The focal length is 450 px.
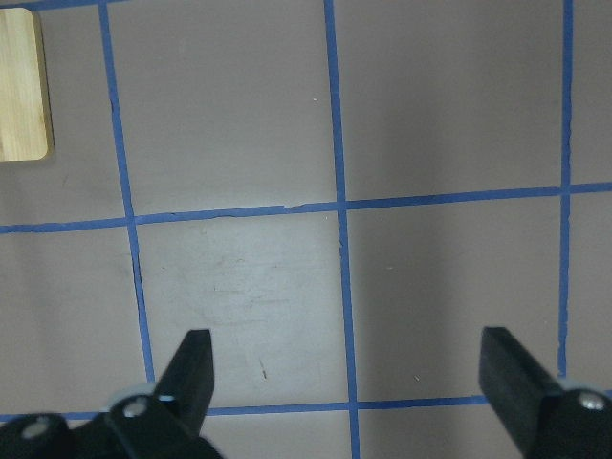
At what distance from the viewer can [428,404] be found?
0.52 meters

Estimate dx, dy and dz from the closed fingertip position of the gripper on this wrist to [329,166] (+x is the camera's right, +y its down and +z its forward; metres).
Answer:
(0.005, -0.105, 0.323)

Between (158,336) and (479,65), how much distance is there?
1.517ft

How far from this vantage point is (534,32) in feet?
1.48

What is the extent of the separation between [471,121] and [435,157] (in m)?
0.05

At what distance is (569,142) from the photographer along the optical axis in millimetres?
466

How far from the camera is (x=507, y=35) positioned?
0.45 metres

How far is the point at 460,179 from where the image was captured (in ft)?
1.57

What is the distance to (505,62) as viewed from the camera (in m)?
0.46

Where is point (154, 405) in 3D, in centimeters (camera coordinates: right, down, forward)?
(-3.6, 4.0, 10.1)

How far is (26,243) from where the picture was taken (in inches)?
20.15

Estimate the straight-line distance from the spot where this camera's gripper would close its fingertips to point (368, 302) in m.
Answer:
0.35

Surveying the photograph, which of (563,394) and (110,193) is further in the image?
(110,193)

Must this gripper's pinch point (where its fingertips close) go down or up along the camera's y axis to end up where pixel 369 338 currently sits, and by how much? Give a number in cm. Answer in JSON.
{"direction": "down", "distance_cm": 8.8}

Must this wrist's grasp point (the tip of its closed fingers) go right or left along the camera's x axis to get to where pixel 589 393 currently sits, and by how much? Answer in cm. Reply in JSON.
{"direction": "right", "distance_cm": 5.1}

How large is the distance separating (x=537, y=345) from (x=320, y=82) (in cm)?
37.7

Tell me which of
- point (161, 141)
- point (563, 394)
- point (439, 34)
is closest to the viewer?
point (563, 394)

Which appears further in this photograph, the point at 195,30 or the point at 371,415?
the point at 371,415

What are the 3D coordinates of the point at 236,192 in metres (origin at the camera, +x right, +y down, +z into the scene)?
(-0.085, -0.039, 0.491)

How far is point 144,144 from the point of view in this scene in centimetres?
48.8

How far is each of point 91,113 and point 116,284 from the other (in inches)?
7.58

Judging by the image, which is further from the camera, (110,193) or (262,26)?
(110,193)

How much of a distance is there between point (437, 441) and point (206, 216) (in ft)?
1.23

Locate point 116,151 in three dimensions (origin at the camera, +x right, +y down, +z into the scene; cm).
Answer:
(-21.7, -8.4, 49.0)

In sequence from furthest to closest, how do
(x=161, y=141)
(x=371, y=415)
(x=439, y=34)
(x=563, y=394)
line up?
1. (x=371, y=415)
2. (x=161, y=141)
3. (x=439, y=34)
4. (x=563, y=394)

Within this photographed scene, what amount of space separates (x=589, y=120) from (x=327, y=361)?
0.38m

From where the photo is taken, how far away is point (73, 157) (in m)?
0.49
